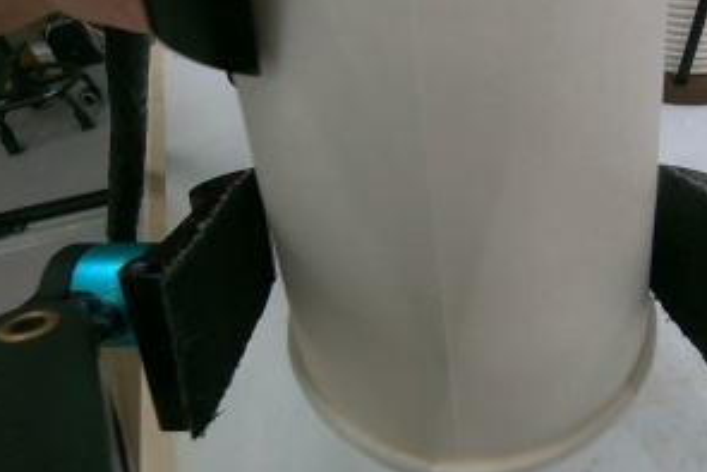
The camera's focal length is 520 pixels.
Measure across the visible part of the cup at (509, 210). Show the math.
Physical size ≈ 6.3 cm
Opposite edges: (267, 210), (653, 210)
Size in the image = 653 - 267 = 386 px
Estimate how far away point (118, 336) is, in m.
0.078
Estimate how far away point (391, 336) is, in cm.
7.9
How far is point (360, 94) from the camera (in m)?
0.064
